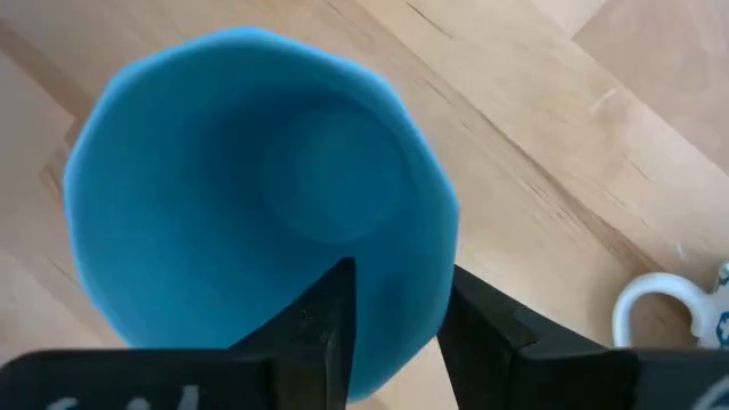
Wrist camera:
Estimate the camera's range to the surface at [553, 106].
Roughly 6.4 in.
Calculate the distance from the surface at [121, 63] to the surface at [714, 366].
Roughly 9.4 in.
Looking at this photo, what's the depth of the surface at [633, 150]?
Roughly 6.3 in.
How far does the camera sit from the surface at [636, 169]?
Roughly 6.3 in.
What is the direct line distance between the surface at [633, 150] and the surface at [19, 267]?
Roughly 13.0 in.
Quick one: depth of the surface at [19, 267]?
Roughly 8.4 in.
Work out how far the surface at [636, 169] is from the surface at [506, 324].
Roughly 5.5 in.
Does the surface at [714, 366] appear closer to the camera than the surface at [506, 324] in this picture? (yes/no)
Yes.
